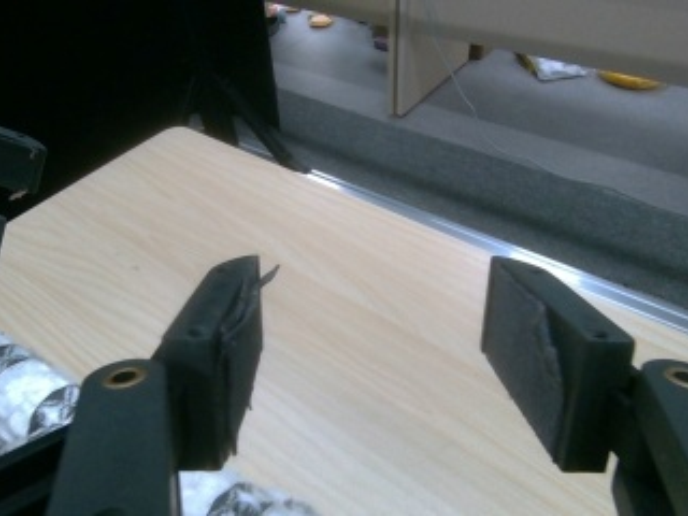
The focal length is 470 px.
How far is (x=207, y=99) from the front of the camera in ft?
4.961

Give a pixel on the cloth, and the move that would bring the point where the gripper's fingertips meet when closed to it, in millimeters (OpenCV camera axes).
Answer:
(9, 392), offset (-113, 37, 34)

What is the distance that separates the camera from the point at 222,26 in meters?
1.332

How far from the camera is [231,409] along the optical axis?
7.5 cm

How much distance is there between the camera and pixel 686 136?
1.613 m

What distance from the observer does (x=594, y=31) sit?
125.0cm

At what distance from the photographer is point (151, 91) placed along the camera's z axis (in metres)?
1.342

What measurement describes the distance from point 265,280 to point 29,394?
0.290 metres

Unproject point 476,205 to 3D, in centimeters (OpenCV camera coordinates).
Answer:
(39.9, -15.9, 142.7)

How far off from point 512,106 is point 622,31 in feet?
1.900

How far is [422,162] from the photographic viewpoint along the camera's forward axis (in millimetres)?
1586

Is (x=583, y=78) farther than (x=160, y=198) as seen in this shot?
Yes

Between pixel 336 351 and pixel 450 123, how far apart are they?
1524 millimetres

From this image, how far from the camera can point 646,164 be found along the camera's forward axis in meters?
1.520

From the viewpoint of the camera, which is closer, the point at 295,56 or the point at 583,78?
the point at 583,78

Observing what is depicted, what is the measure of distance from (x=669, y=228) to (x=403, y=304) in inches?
49.36

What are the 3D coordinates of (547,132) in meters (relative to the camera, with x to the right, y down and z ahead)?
(0.715, -0.444, 1.663)

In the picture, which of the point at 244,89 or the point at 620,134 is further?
the point at 620,134
